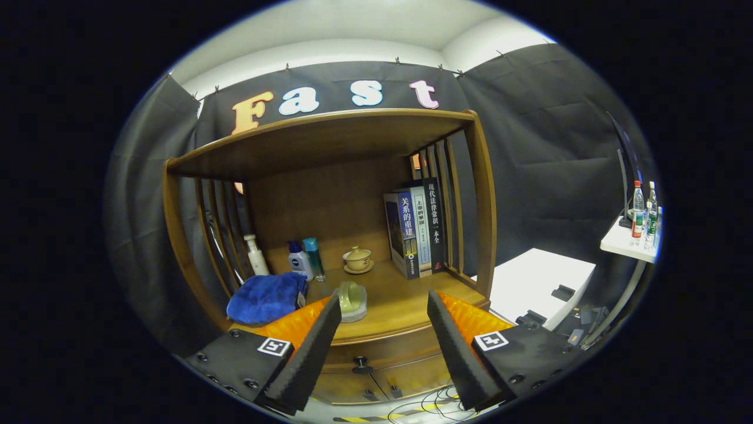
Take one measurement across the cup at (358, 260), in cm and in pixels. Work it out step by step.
Physical span: about 8.3 cm
Edges: (343, 260), (372, 260)
Span in pixels = 372 - 343 = 29 px
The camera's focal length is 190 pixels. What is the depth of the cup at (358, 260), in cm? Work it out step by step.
Distance from the camera = focal length * physical span / span in pixels = 190 * 8.3 / 29 = 54.4 cm
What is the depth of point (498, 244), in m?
1.135
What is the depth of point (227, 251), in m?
0.367
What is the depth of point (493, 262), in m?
0.297
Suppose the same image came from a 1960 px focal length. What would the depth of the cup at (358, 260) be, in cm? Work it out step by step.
Distance from the camera = focal length * physical span / span in pixels = 1960 * 8.3 / 29 = 561.0 cm
